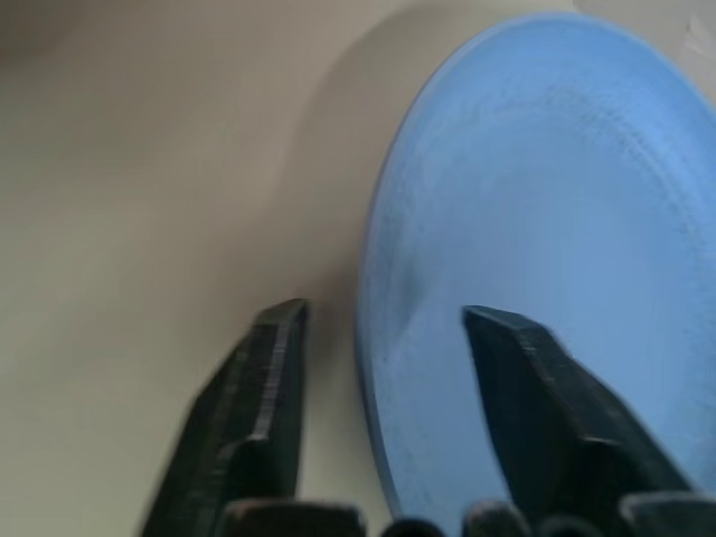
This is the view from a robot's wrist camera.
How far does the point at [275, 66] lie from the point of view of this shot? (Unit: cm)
11.4 cm.

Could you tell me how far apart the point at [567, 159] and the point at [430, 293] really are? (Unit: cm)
8.8 cm.

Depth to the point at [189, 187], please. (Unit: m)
0.099 m.

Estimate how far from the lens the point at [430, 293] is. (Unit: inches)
4.8 in.

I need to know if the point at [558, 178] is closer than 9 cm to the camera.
No.

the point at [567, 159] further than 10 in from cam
No.

